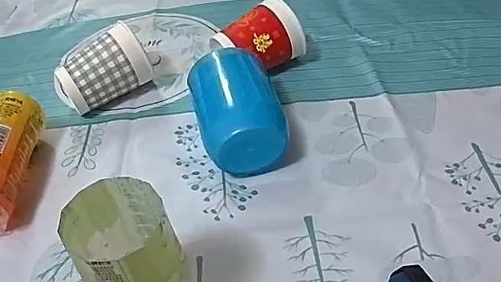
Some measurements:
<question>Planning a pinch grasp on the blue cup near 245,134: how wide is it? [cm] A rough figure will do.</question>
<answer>7 cm</answer>
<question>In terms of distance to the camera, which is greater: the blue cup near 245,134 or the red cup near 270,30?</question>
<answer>the red cup</answer>
